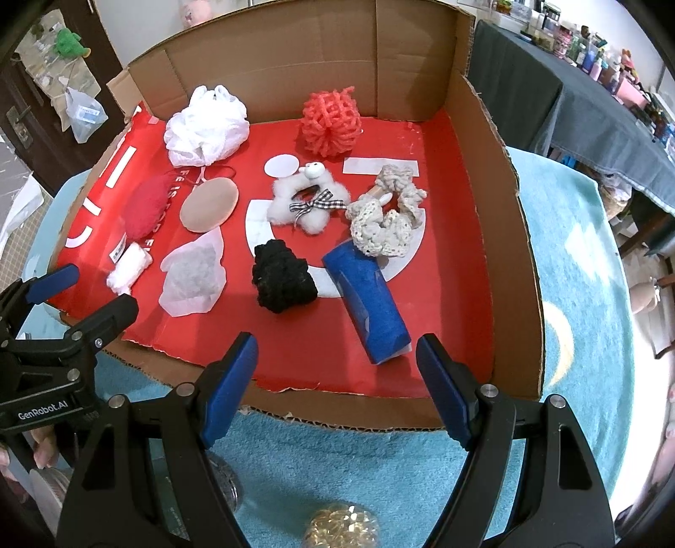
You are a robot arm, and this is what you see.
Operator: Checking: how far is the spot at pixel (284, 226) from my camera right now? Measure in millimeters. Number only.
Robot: 187
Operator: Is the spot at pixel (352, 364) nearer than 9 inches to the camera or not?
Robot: yes
